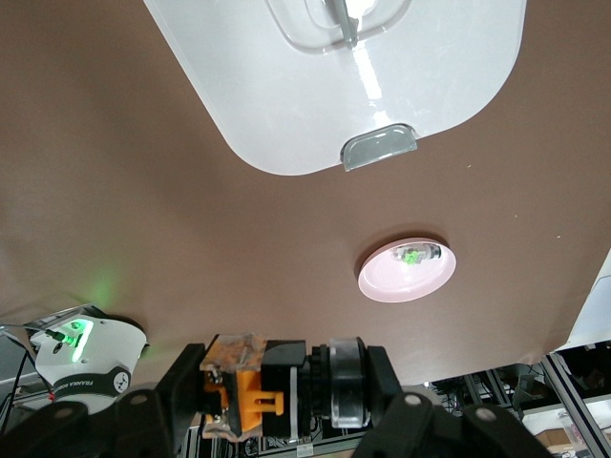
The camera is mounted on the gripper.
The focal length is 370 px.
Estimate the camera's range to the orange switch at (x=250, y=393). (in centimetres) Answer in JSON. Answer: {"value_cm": 13.5}
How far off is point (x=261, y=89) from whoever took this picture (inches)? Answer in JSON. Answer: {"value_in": 10.6}
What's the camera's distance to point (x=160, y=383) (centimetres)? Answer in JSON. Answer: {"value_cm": 12.3}
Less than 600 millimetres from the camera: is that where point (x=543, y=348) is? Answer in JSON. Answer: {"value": false}
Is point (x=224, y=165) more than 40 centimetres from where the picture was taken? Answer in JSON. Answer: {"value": true}
